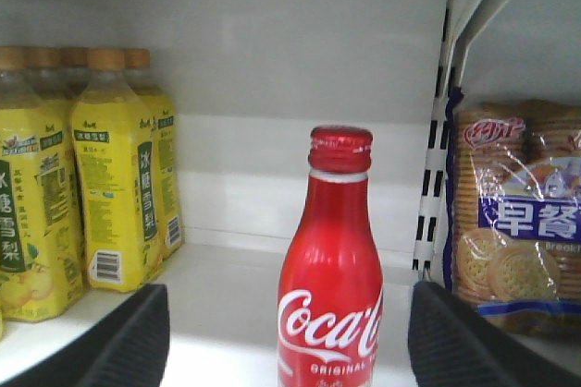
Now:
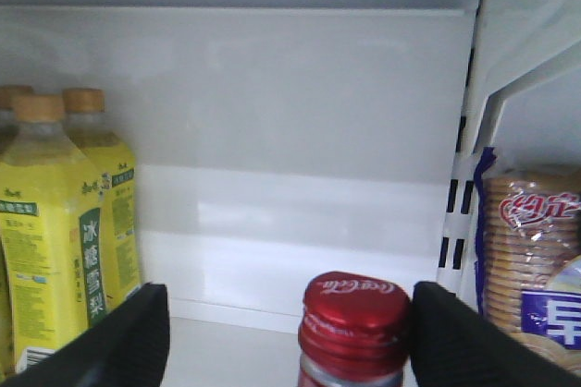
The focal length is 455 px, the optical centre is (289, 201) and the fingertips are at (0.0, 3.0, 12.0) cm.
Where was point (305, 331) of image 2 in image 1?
[311, 152]
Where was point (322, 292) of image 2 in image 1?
[321, 128]
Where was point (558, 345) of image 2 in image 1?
[505, 236]
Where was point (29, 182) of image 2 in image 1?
[102, 115]
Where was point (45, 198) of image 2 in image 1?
[114, 128]
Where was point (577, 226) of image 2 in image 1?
[522, 144]
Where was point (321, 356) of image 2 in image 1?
[320, 162]
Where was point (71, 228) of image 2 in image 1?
[132, 154]
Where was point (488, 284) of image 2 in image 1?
[456, 196]
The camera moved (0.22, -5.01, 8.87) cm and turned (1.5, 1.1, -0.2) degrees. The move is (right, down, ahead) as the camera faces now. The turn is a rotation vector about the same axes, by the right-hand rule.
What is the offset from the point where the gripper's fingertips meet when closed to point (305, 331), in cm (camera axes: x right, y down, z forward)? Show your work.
Same point in image 1: (311, 152)
Lens distortion: small
With the camera's turn undone = (311, 152) rotated by (-1.5, -1.1, 0.2) degrees = (302, 164)
Parallax in y = 164 − 331 = -167 px
Pixels from centre = 164 − 201 = -37 px
Depth = (focal length × move down − pixels from centre × move ahead) / parallax = (455 × (-5.01) − (-37) × 8.87) / (-167) = (-2279.55 − (-328.19)) / (-167) = -1951.36 / (-167) = 11.7 cm
Right of the camera = (x − centre x) × depth / focal length = (305 − 289) × 11.7 / 455 = 0.4 cm
Down from the camera = (y − centre y) × depth / focal length = (331 − 201) × 11.7 / 455 = 3.3 cm
Offset = (right, down, depth) − fingertips = (0.4, 3.3, 11.7) − (0.0, 3.0, 12.0) = (0.4, 0.3, -0.3) cm
If I closed now, would that point be between the fingertips? yes
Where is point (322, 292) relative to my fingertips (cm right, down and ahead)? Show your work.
Same point in image 1: (321, 128)
Lens distortion: small
With the camera's turn undone = (321, 128) rotated by (-1.5, -1.1, 0.2) degrees = (312, 140)
Parallax in y = 140 − 292 = -152 px
Pixels from centre = 140 − 201 = -61 px
Depth = (focal length × move down − pixels from centre × move ahead) / parallax = (455 × (-5.01) − (-61) × 8.87) / (-152) = (-2279.55 − (-541.07)) / (-152) = -1738.48 / (-152) = 11.4 cm
Right of the camera = (x − centre x) × depth / focal length = (322 − 289) × 11.4 / 455 = 0.8 cm
Down from the camera = (y − centre y) × depth / focal length = (292 − 201) × 11.4 / 455 = 2.3 cm
Offset = (right, down, depth) − fingertips = (0.8, 2.3, 11.4) − (0.0, 3.0, 12.0) = (0.8, -0.7, -0.6) cm
If I closed now, would that point be between the fingertips? yes
